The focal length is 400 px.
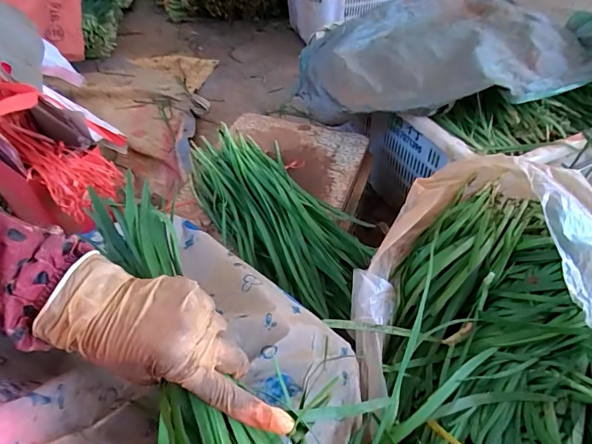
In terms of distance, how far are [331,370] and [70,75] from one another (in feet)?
4.206

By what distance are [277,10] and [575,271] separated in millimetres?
1761

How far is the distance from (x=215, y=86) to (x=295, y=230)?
3.640 feet

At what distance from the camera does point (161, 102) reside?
1.475 metres

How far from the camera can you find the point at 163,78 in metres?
1.599

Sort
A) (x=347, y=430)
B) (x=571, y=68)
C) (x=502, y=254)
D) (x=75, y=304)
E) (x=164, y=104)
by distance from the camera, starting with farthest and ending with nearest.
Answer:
(x=164, y=104) > (x=571, y=68) > (x=502, y=254) > (x=347, y=430) > (x=75, y=304)

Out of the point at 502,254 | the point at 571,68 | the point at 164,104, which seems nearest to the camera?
the point at 502,254

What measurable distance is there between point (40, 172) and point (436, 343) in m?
0.633

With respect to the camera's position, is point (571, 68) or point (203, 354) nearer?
point (203, 354)

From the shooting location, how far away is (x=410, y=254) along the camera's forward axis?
0.584 metres

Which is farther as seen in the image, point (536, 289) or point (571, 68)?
point (571, 68)

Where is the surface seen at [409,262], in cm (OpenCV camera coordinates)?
(16.3, 5.8, 58.0)

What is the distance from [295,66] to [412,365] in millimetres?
1302

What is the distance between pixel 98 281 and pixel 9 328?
59 mm

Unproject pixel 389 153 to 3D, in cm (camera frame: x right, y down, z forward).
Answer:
(22.2, -16.3, 96.6)

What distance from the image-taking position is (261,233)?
0.632 m

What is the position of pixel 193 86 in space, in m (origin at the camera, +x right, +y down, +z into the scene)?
(-0.402, -0.531, 1.562)

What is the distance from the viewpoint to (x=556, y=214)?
0.508 m

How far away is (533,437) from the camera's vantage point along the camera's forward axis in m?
0.394

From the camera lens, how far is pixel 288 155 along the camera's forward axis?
86.5 centimetres

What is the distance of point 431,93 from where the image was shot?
765mm

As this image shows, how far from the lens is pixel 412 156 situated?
0.882 meters

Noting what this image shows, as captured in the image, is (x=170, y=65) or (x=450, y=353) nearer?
(x=450, y=353)
